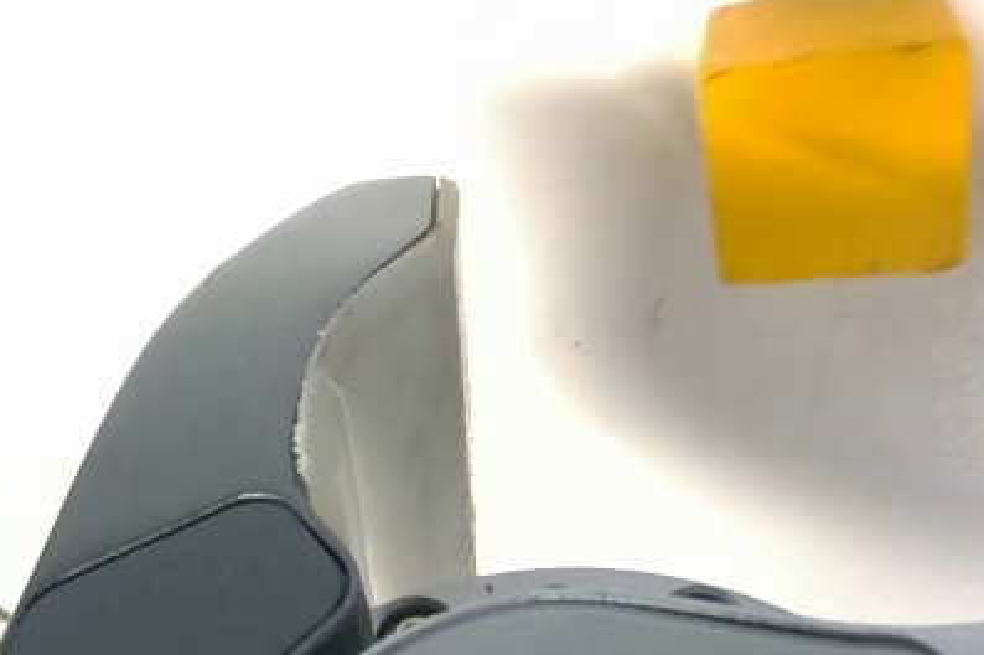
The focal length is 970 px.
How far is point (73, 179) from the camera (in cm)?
25.6
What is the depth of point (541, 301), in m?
0.233
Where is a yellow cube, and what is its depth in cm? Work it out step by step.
Position in the image: (834, 93)
Edges: (704, 140), (971, 121)
Size in pixels = √((971 - 704)² + (140 - 121)²) = 268 px
Actual size ≈ 4.1 cm
Distance from the camera = focal length × actual size / size in pixels = 970 × 4.1 / 268 = 14.8 cm
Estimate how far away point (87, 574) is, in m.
0.070
